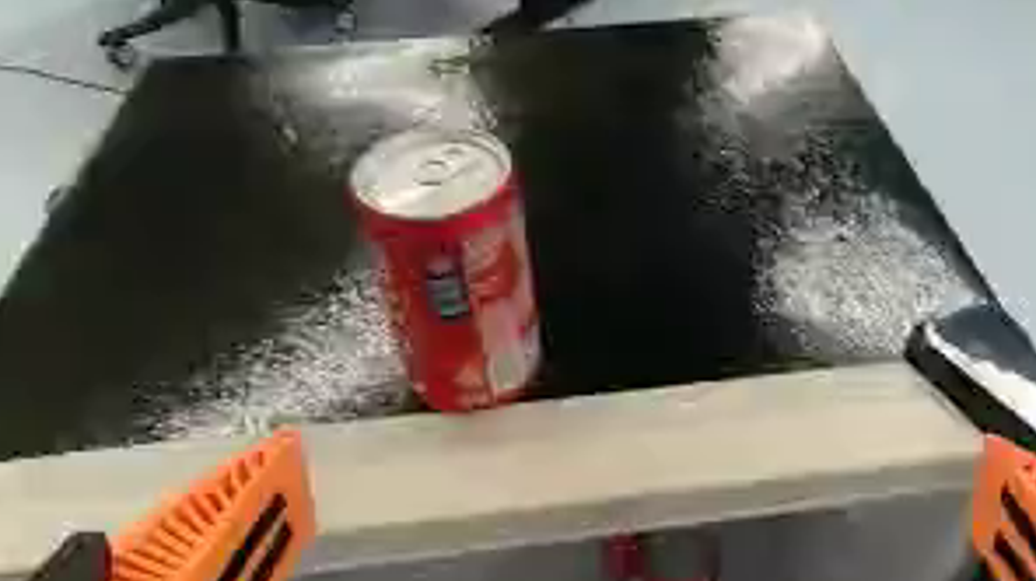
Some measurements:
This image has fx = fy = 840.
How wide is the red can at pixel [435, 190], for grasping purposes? 5.2 cm
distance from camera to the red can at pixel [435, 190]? 28.5 cm
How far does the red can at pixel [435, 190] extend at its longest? 11.0 cm
